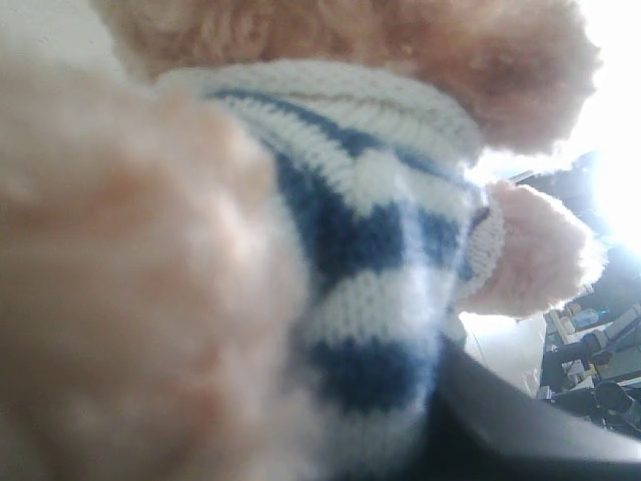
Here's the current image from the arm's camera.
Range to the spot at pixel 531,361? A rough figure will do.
Roughly 133 cm.
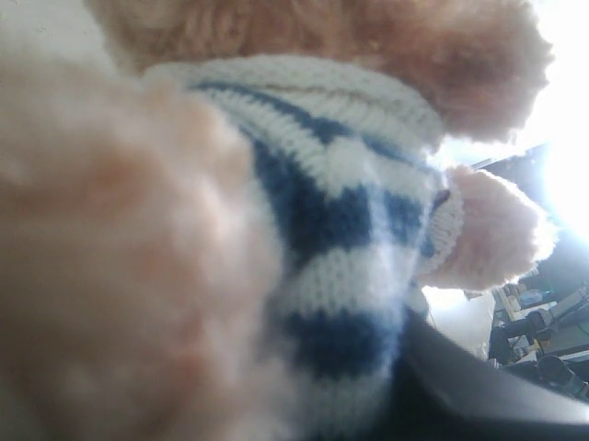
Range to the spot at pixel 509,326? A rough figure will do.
Roughly 171 cm.
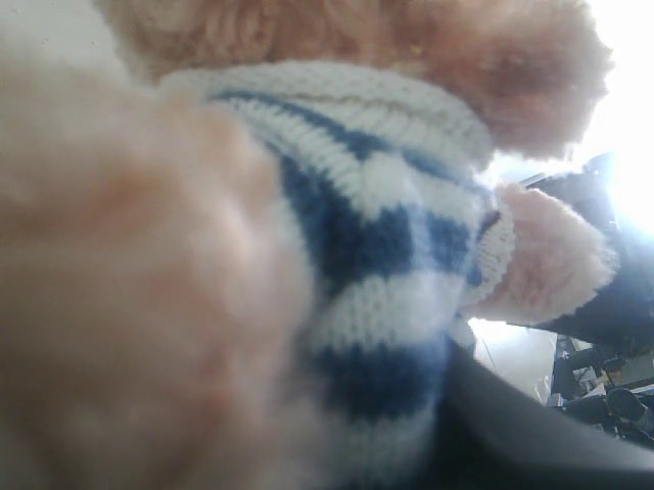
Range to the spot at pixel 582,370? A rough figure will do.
Roughly 167 cm.
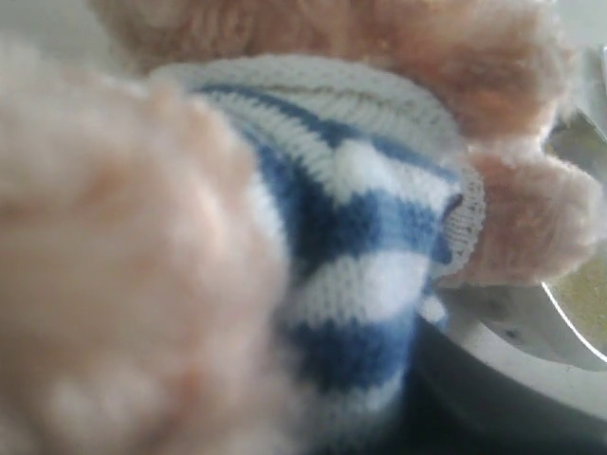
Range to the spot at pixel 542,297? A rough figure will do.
Roughly 18 cm.
